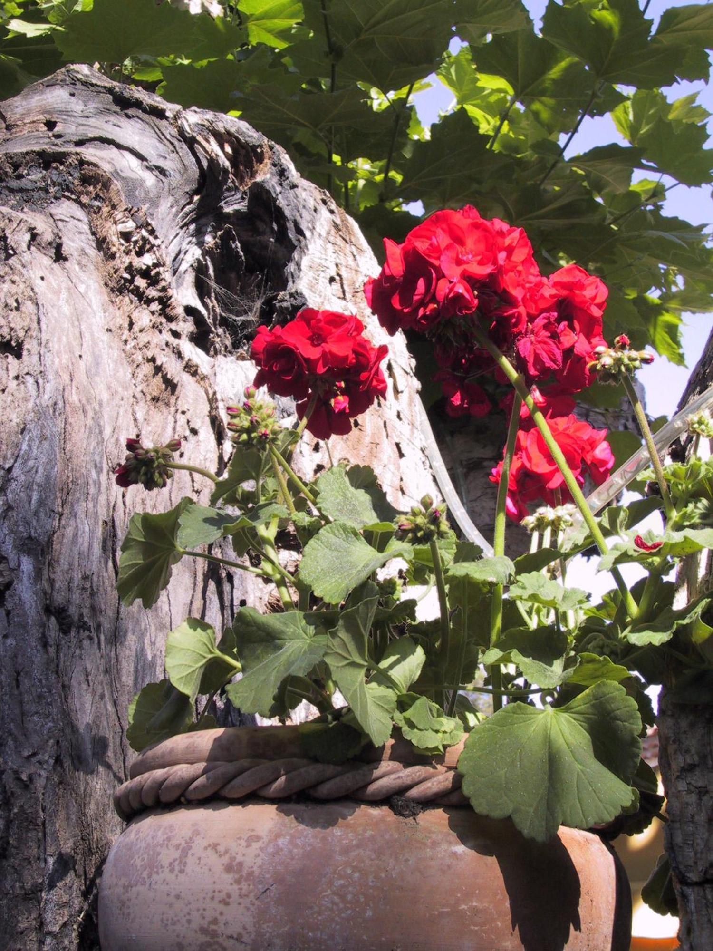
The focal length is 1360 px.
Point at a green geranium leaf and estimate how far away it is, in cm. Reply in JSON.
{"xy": [555, 762], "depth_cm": 88.0}
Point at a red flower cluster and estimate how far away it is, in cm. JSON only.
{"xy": [489, 296], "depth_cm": 100.6}
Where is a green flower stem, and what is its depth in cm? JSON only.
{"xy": [501, 544], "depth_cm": 100.9}
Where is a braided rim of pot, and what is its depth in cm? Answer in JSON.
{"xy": [288, 782], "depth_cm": 89.7}
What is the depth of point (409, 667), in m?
0.956
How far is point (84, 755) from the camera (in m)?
1.064
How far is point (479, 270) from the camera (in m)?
0.986
